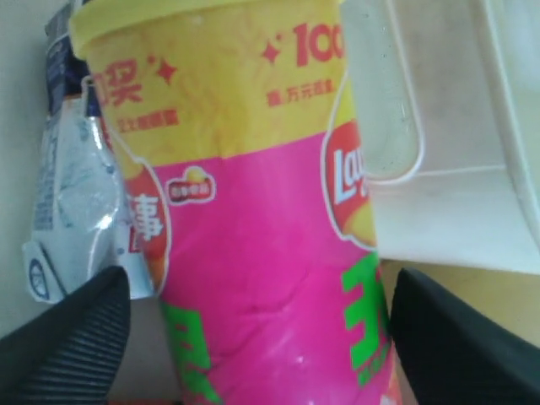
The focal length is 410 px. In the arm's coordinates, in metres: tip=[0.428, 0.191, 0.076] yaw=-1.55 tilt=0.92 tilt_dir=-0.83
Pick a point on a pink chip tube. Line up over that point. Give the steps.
Pink chip tube: at (253, 252)
Spot straight below the gripper: (266, 295)
Offset right in the picture ≈ -0.024 m
Offset up in the picture ≈ 0.011 m
Picture right, in the arm's axes = (cos(yaw), sin(yaw)) = (cos(-1.55), sin(-1.55)) = (0.021, -1.000)
Picture up, in the arm's axes = (-sin(yaw), cos(yaw)) = (1.000, 0.021)
Move = offset right * picture right + offset up * picture up = -0.024 * (0.021, -1.000) + 0.011 * (1.000, 0.021) = (0.010, 0.024) m
Target = tip + move = (0.428, 0.191) + (0.010, 0.024) = (0.438, 0.215) m
Distance to move = sqrt(0.010^2 + 0.024^2) = 0.026 m
Lined up to begin with (within 0.02 m)? 0.026 >= 0.02, so no
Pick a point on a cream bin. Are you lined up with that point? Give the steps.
Cream bin: at (447, 170)
Spot straight below the gripper: (266, 295)
Offset right in the picture ≈ 0.030 m
Offset up in the picture ≈ 0.036 m
Picture right, in the arm's axes = (cos(yaw), sin(yaw)) = (cos(-1.55), sin(-1.55)) = (0.021, -1.000)
Picture up, in the arm's axes = (-sin(yaw), cos(yaw)) = (1.000, 0.021)
Move = offset right * picture right + offset up * picture up = 0.030 * (0.021, -1.000) + 0.036 * (1.000, 0.021) = (0.037, -0.029) m
Target = tip + move = (0.428, 0.191) + (0.037, -0.029) = (0.465, 0.162) m
Distance to move = sqrt(0.037^2 + (-0.029)^2) = 0.047 m
Lined up (within 0.02 m)? 0.047 >= 0.02, so no
